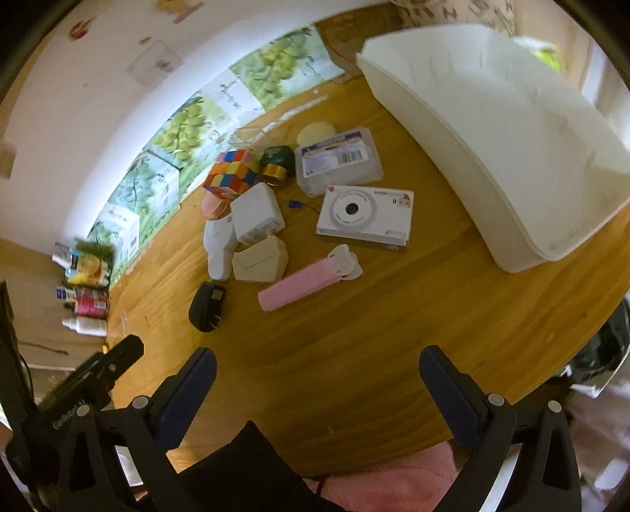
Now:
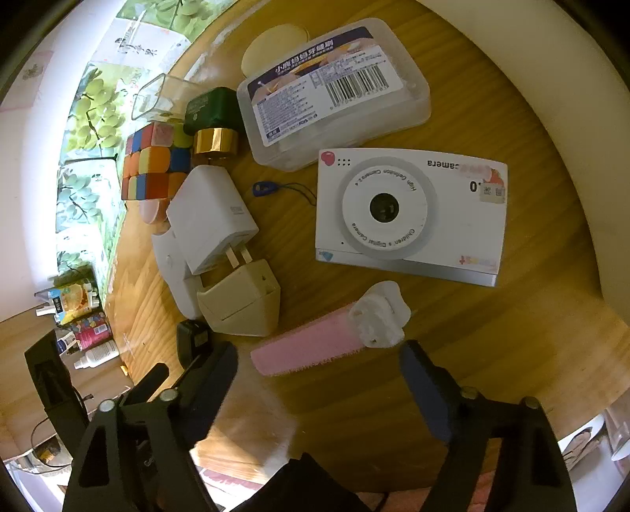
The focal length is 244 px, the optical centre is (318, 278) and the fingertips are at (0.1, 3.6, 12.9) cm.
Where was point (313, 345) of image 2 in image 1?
[303, 281]
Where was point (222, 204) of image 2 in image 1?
[271, 203]
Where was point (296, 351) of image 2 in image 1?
[291, 286]
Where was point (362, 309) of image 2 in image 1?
[335, 252]
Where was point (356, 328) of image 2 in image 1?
[331, 265]
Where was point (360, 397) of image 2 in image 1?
[326, 341]
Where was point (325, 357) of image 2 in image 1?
[309, 289]
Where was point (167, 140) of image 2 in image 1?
[248, 163]
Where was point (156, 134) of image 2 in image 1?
[245, 157]
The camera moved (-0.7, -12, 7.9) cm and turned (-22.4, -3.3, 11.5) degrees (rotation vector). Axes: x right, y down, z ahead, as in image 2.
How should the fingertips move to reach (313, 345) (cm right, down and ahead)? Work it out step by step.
Match in image 1: (303, 281)
Lens distortion: small
Without the rotation = (303, 281) rotated by (22.4, 3.3, -11.5) degrees = (307, 183)
Disparity in y = 183 − 345 = -162 px
Pixels from centre = 183 − 278 = -95 px
Depth = (focal length × move down − pixels from centre × move ahead) ÷ disparity = (244 × (-12) − (-95) × 7.9) ÷ (-162) = (-2928 − (-750.5)) ÷ (-162) = -2177.5 ÷ (-162) = 13.4 cm
Right of the camera = (x − centre x) × depth ÷ focal length = (313 − 318) × 13.4 ÷ 244 = -0.3 cm
Down from the camera = (y − centre y) × depth ÷ focal length = (345 − 278) × 13.4 ÷ 244 = 3.7 cm
Offset = (right, down, depth) − fingertips = (-0.3, 3.7, 13.4) − (0.1, 3.6, 12.9) = (-0.4, 0.1, 0.5) cm
If I closed now, would that point be between the fingertips? maybe
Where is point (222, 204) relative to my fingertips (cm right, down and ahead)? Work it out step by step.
Match in image 1: (271, 203)
Lens distortion: small
Without the rotation = (271, 203) rotated by (22.4, 3.3, -11.5) degrees = (249, 93)
Disparity in y = 93 − 204 = -111 px
Pixels from centre = 93 − 278 = -185 px
Depth = (focal length × move down − pixels from centre × move ahead) ÷ disparity = (244 × (-12) − (-185) × 7.9) ÷ (-111) = (-2928 − (-1461.5)) ÷ (-111) = -1466.5 ÷ (-111) = 13.2 cm
Right of the camera ≈ -5.7 cm
Down from the camera ≈ -4.4 cm
Offset = (right, down, depth) − fingertips = (-5.7, -4.4, 13.2) − (0.1, 3.6, 12.9) = (-5.8, -8.0, 0.3) cm
If I closed now, would that point be between the fingertips? no
